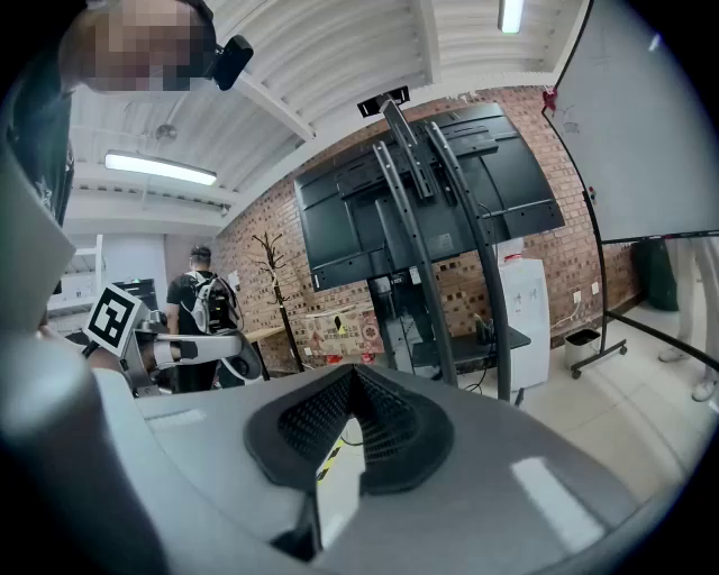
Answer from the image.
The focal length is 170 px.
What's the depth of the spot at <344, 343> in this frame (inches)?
44.2 in
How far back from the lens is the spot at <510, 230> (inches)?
18.9 in
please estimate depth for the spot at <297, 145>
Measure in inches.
65.9 in
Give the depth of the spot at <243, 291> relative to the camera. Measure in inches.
85.8 in
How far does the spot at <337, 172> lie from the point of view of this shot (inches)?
29.4 in
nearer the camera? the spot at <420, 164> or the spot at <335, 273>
The spot at <420, 164>
